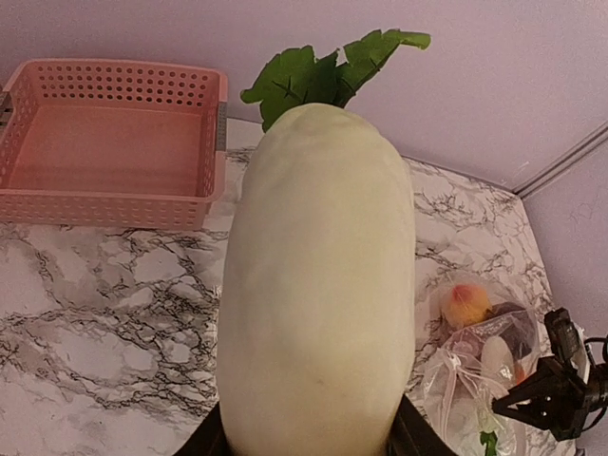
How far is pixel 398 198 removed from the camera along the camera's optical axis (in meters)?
0.079

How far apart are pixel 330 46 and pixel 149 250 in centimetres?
34.8

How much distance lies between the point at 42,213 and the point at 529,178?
1.006 metres

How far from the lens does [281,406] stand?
0.060m

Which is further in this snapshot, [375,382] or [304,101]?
[304,101]

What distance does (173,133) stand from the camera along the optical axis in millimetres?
403

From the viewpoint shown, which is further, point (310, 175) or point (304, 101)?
point (304, 101)

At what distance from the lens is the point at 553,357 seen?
295mm

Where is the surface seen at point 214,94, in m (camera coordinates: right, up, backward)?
(-0.129, 0.188, -0.391)

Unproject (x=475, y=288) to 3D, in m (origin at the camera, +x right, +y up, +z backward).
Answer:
(0.244, -0.080, -0.427)

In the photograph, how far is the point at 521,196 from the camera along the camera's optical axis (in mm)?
759

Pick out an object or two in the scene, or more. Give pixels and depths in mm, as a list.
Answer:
- radish (317, 286): 64 mm

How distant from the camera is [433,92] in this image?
0.471 metres

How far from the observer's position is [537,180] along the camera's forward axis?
71.7 centimetres

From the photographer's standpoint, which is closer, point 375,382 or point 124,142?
point 375,382

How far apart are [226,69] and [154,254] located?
0.877 feet

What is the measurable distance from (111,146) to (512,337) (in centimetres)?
59.6

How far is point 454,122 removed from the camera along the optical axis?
535 mm
